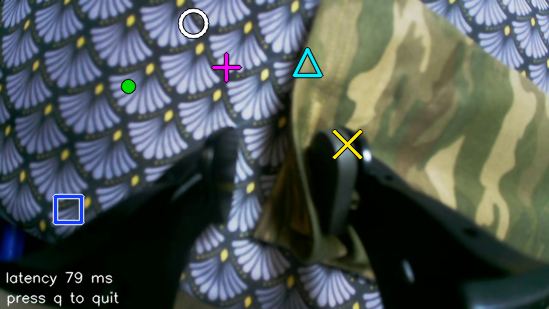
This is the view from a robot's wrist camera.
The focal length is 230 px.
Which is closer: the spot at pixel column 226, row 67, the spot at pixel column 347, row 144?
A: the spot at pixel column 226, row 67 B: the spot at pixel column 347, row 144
B

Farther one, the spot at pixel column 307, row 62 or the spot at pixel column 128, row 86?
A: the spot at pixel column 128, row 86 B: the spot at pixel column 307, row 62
A

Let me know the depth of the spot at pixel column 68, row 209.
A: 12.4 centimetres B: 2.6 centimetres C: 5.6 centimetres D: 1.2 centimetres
A

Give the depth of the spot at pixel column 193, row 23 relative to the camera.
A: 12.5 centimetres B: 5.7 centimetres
A

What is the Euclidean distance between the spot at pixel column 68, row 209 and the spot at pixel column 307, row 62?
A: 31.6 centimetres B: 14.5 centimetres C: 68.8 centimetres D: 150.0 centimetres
B

